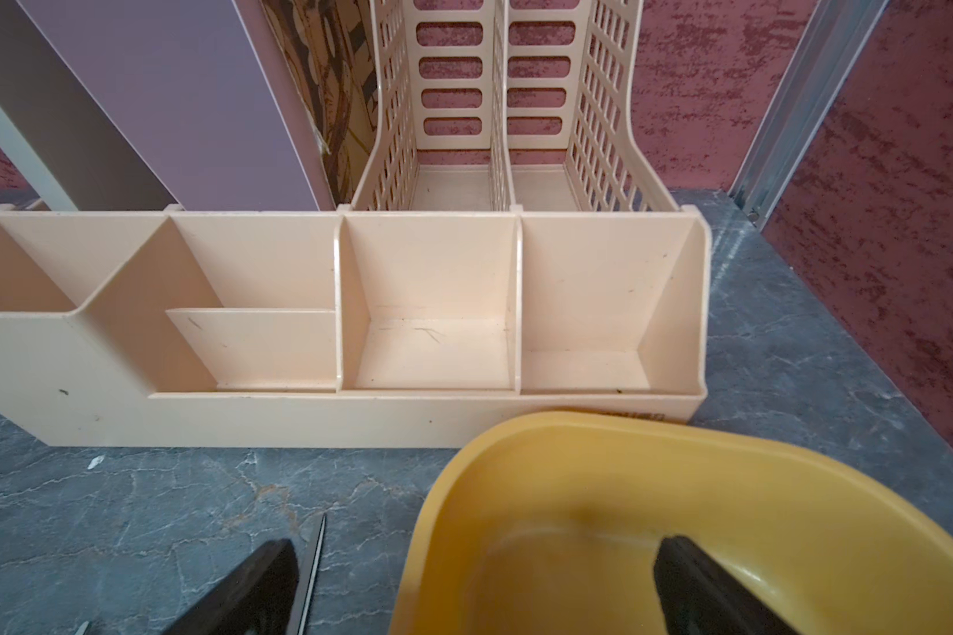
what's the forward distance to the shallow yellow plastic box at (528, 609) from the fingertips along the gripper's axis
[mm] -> 36mm
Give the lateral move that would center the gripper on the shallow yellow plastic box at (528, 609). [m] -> right by 0.024m
